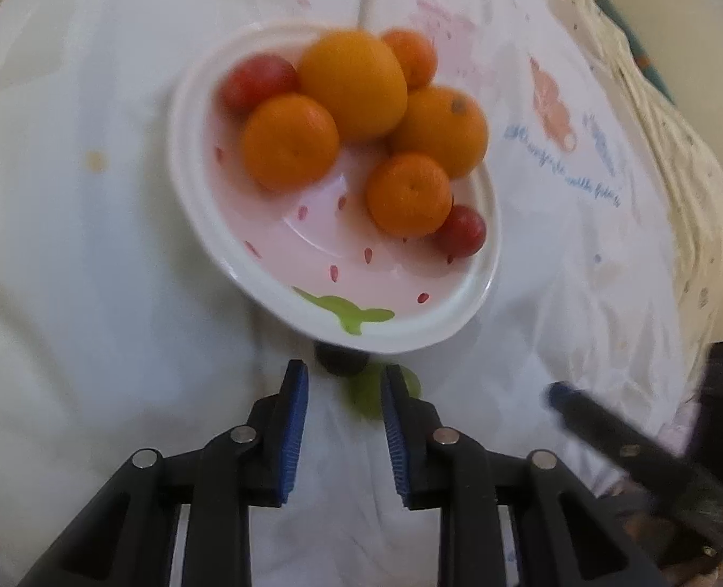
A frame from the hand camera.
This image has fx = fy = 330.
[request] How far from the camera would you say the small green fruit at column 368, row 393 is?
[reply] Along the camera's viewing axis, the small green fruit at column 368, row 393 is 15.2 centimeters out.
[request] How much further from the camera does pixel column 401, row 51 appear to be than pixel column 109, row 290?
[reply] The depth of pixel column 401, row 51 exceeds that of pixel column 109, row 290 by 5.7 centimeters.
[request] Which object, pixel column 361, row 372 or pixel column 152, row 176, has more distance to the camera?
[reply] Given pixel column 361, row 372 and pixel column 152, row 176, the farther one from the lens is pixel column 361, row 372.
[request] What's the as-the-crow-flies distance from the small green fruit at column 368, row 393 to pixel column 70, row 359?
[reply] Pixel column 70, row 359 lies at a distance from the small green fruit at column 368, row 393 of about 13.0 centimeters.
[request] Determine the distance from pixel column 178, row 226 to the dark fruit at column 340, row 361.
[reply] Pixel column 178, row 226 and the dark fruit at column 340, row 361 sit about 9.2 centimeters from each other.
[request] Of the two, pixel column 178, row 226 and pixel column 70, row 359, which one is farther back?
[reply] Given pixel column 178, row 226 and pixel column 70, row 359, the farther one from the lens is pixel column 178, row 226.
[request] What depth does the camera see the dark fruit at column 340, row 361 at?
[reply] The estimated depth of the dark fruit at column 340, row 361 from the camera is 14.9 centimeters.
